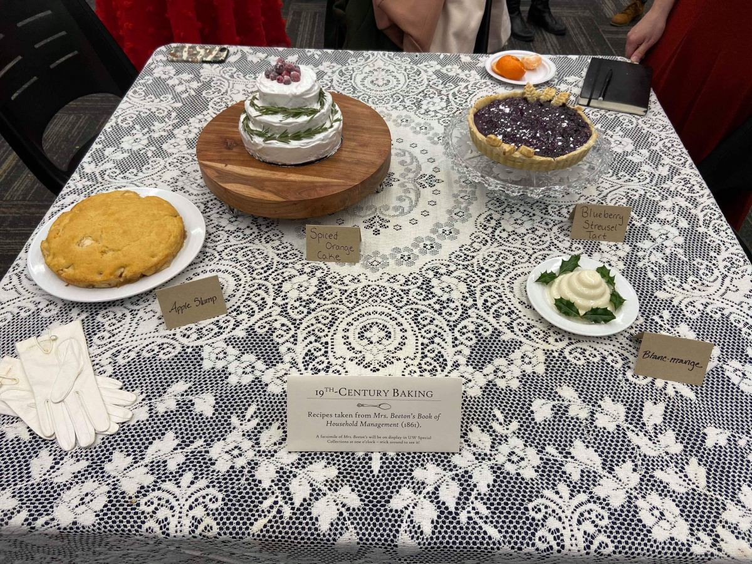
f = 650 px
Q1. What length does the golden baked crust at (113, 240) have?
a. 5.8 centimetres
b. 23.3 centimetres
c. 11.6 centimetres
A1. b

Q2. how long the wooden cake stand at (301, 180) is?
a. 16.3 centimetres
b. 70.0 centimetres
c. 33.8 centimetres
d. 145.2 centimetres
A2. c

